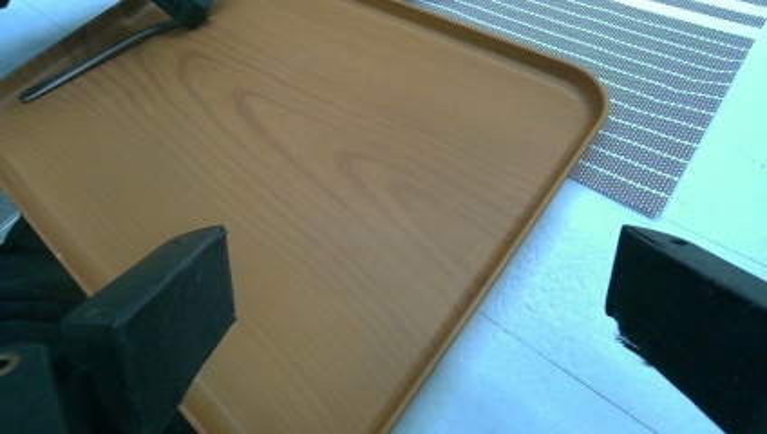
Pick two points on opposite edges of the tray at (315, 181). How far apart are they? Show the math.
Physical span ≈ 29.0 cm
Opposite edges: (26, 216), (536, 216)
Apparent span = 536 − 26 = 510 px
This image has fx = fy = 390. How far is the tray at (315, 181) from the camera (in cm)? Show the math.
Distance from the camera = focal length × physical span ÷ apparent span = 390 × 29.0 ÷ 510 = 22.2 cm
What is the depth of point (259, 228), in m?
0.21
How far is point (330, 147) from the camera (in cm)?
23.4
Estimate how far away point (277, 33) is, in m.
0.29
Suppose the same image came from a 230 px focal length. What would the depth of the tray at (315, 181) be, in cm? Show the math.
Distance from the camera = focal length × physical span ÷ apparent span = 230 × 29.0 ÷ 510 = 13.1 cm
